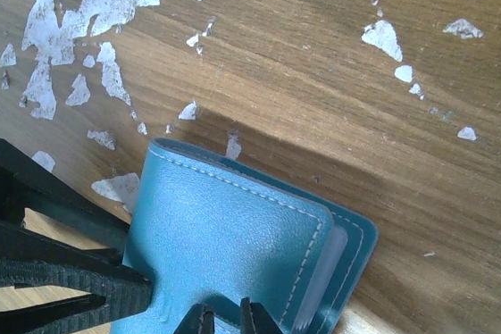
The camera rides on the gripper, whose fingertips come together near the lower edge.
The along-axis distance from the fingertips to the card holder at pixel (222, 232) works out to 0.9 inches.
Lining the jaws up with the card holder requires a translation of 0.1 inches to the left and 0.6 inches up.
